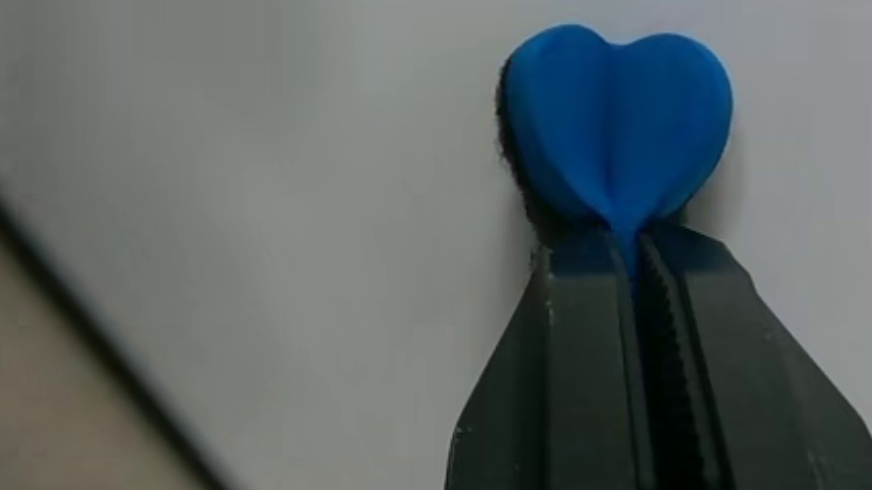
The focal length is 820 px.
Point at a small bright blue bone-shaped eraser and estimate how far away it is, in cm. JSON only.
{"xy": [620, 122], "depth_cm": 9.9}
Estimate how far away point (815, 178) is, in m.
0.107
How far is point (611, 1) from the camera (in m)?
0.111
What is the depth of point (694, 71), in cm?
9.8
